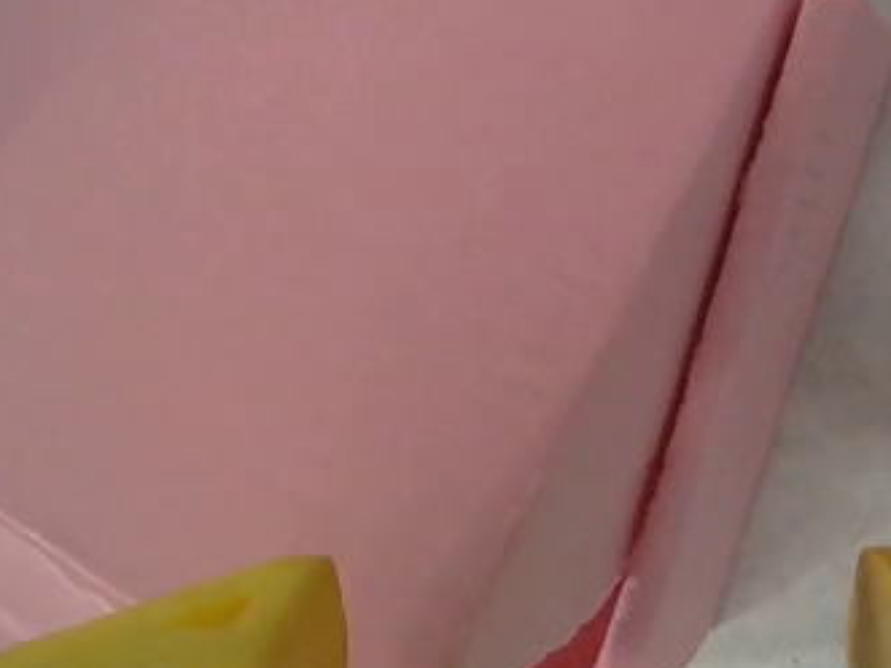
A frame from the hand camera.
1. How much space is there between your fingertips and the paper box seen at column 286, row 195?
6.9 cm
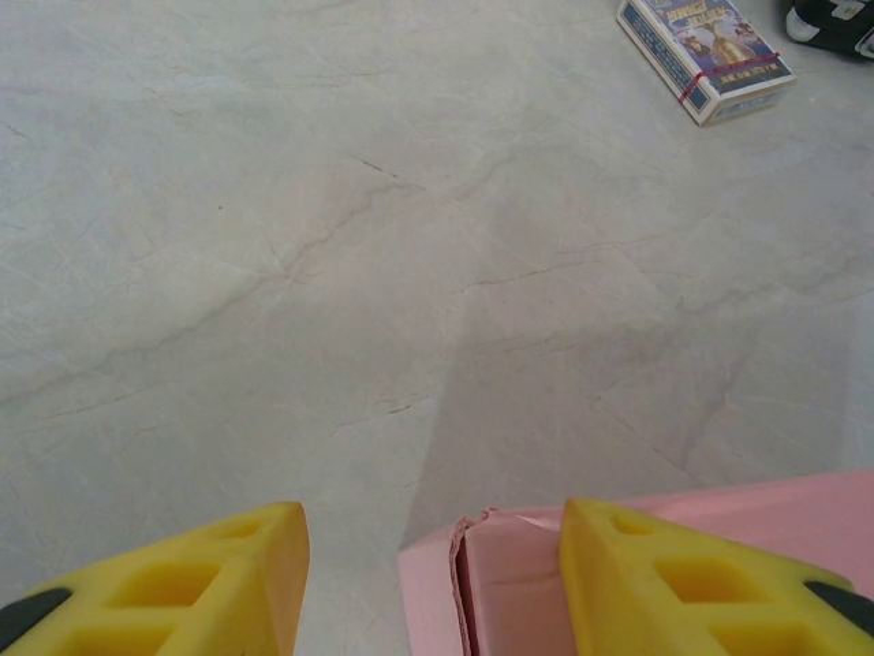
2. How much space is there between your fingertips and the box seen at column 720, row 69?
29.9 cm
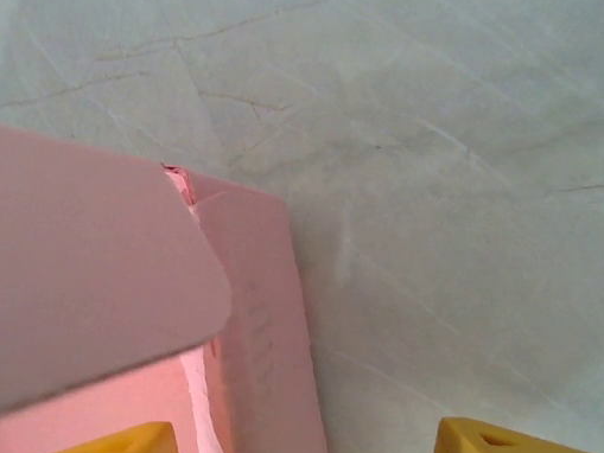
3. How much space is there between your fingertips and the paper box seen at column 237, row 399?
1.7 cm
